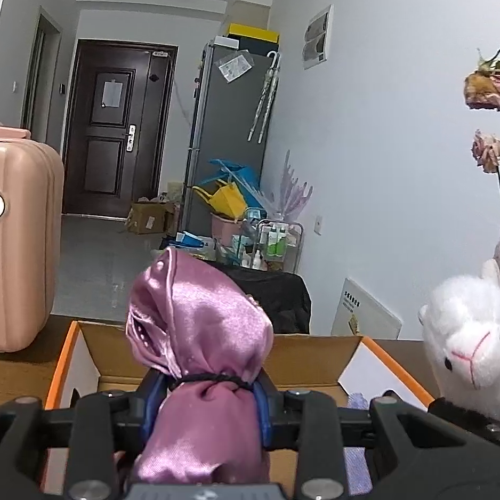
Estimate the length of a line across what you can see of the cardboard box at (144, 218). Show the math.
Real span ≈ 40.7 cm
Endpoints: (128, 218), (166, 218)
Span in the image = 166 − 128 = 38 px
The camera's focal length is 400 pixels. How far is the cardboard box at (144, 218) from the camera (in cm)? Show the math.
Distance = focal length × real span / span in the image = 400 × 40.7 / 38 = 428.4 cm
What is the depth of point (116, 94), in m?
4.201
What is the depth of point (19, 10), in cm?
220.3
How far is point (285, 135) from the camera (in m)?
2.467
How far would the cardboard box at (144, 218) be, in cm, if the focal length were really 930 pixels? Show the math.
Distance = focal length × real span / span in the image = 930 × 40.7 / 38 = 996.1 cm
